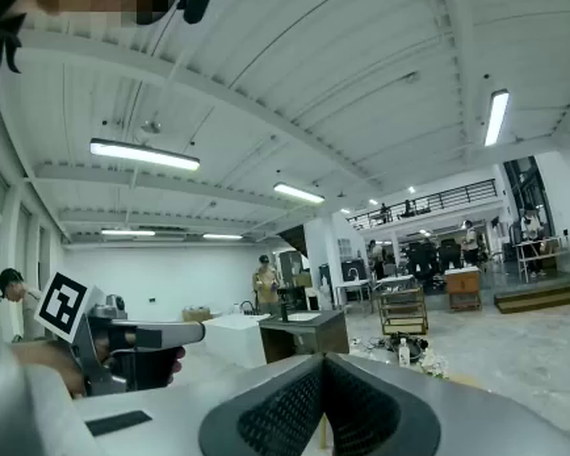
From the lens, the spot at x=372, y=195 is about 4201 mm away.
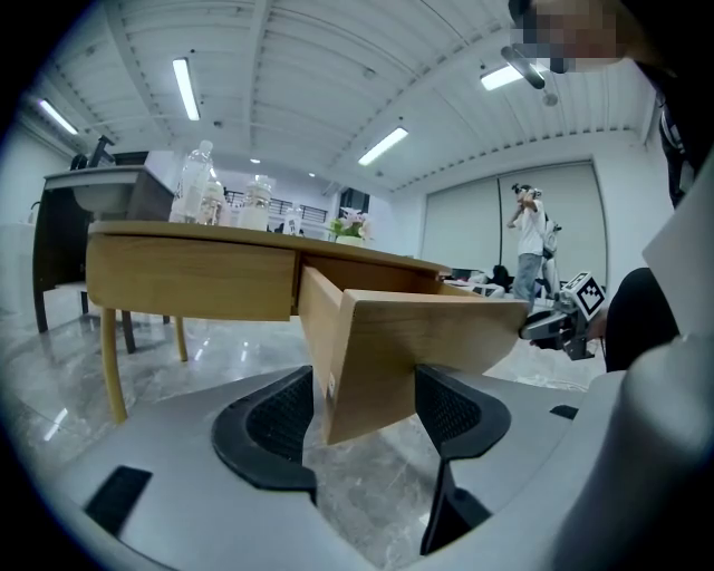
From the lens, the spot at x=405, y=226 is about 4143 mm away.
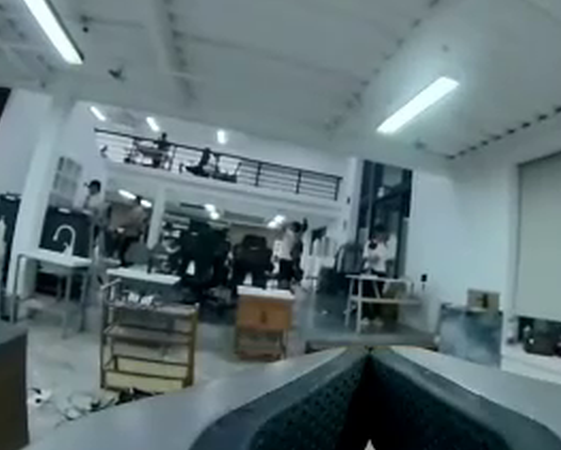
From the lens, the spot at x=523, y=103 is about 2421 mm away.
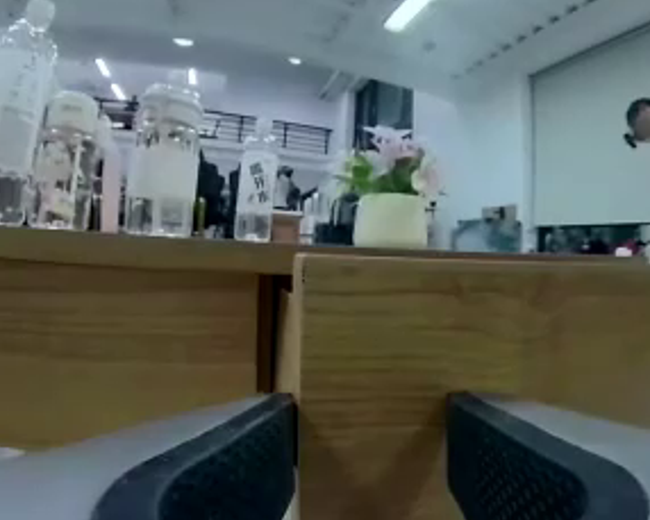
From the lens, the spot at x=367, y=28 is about 3292 mm away.
